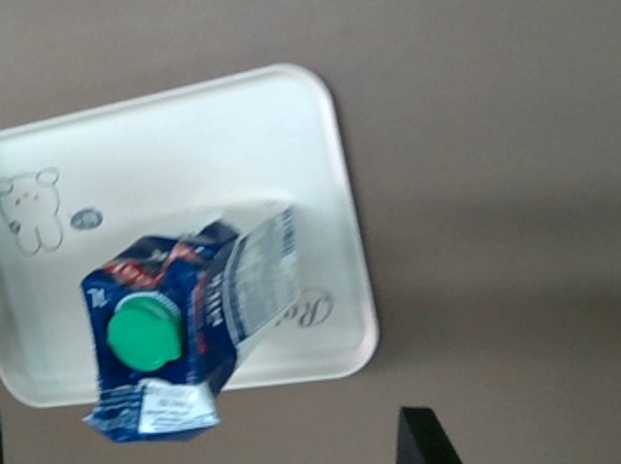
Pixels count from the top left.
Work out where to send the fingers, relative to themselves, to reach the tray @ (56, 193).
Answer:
The move is 13.6 cm to the left, 0.8 cm up and 36.0 cm forward.
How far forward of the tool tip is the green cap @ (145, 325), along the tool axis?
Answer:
The green cap @ (145, 325) is 15.0 cm ahead.
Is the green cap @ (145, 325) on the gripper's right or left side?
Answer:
left
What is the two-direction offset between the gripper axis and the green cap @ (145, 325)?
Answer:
In gripper coordinates, pointing the fingers straight at the green cap @ (145, 325) calls for a shift of 3.8 cm to the left and 2.6 cm down.
